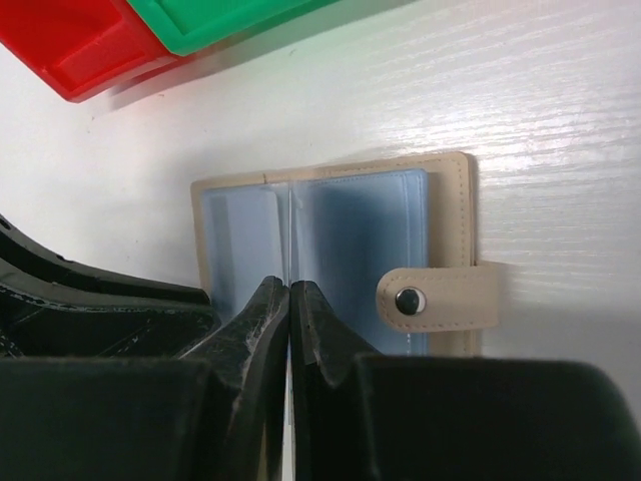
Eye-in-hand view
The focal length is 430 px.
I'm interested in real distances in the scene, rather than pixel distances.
pixel column 55, row 182 ↔ pixel column 616, row 327 distance:
40.7 centimetres
pixel column 495, row 80 or pixel column 356, row 125 in front:
Pixel column 495, row 80
pixel column 616, row 327 depth (from camera):
14.2 centimetres
pixel column 428, row 341 depth from viewpoint:
17.0 centimetres
lens-to-pixel column 215, row 194 distance:
24.1 centimetres
more distant of pixel column 480, row 318 / pixel column 55, row 182:
Pixel column 55, row 182
